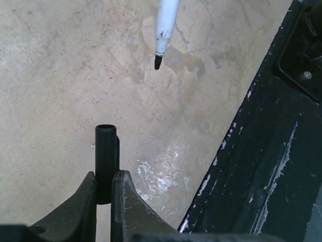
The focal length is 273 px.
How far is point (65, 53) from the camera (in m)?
0.240
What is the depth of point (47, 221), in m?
0.082
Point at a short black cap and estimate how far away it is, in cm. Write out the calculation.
Location: (106, 154)
Opposite edges: (107, 124), (107, 203)
Size in the image = 203 - 124 = 79 px
Physical size ≈ 3.9 cm
Distance = focal length × physical size / size in the image = 273 × 3.9 / 79 = 13.5 cm
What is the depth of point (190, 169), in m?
0.246
